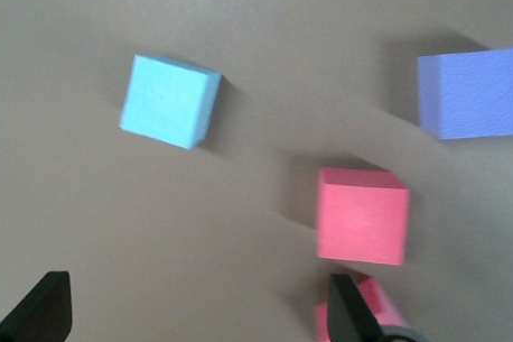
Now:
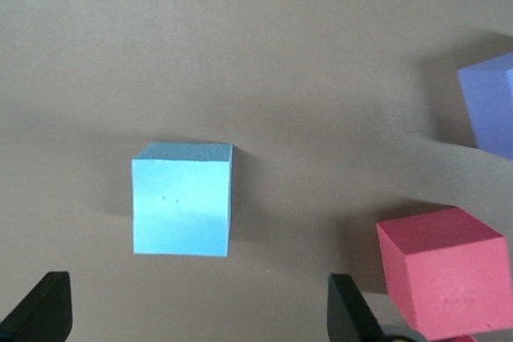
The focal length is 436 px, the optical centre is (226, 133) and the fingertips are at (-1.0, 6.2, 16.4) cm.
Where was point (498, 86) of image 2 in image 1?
[434, 69]
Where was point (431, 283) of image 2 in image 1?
[341, 212]
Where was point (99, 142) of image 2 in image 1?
[118, 46]
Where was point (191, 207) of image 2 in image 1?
[171, 103]
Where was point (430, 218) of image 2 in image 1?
[363, 171]
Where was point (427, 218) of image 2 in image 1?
[361, 171]
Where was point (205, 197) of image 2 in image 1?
[183, 99]
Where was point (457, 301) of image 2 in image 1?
[358, 232]
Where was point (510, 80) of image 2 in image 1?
[441, 62]
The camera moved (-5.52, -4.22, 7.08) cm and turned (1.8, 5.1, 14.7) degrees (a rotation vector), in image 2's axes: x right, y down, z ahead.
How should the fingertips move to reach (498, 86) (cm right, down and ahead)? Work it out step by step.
Match in image 1: (434, 69)
Lens distortion: small
Without the rotation = (434, 69) rotated by (-1.8, -5.1, -14.7) degrees = (368, 41)
Disparity in x = 368 - 498 = -130 px
Pixels from centre = 368 - 226 = 142 px
Depth = (focal length × move right - pixels from centre × move ahead) / disparity = (436 × (-5.52) - 142 × 7.08) / (-130) = (-2406.72 - 1005.36) / (-130) = -3412.08 / (-130) = 26.2 cm
Right of the camera ≈ 16.5 cm
Down from the camera ≈ -2.9 cm
Offset = (right, down, depth) - fingertips = (16.5, -2.9, 26.2) - (-1.0, 6.2, 16.4) = (17.5, -9.1, 9.8) cm
If I closed now, would that point be between the fingertips? no
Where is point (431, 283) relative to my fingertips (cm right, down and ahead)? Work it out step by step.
Match in image 1: (341, 212)
Lens distortion: small
Without the rotation = (341, 212) rotated by (-1.8, -5.1, -14.7) degrees = (319, 198)
Disparity in x = 319 - 431 = -112 px
Pixels from centre = 319 - 226 = 93 px
Depth = (focal length × move right - pixels from centre × move ahead) / disparity = (436 × (-5.52) - 93 × 7.08) / (-112) = (-2406.72 - 658.44) / (-112) = -3065.16 / (-112) = 27.4 cm
Right of the camera = (x - centre x) × depth / focal length = (431 - 226) × 27.4 / 436 = 12.9 cm
Down from the camera = (y - centre y) × depth / focal length = (283 - 133) × 27.4 / 436 = 9.4 cm
Offset = (right, down, depth) - fingertips = (12.9, 9.4, 27.4) - (-1.0, 6.2, 16.4) = (13.9, 3.2, 11.0) cm
If I closed now, would that point be between the fingertips? no
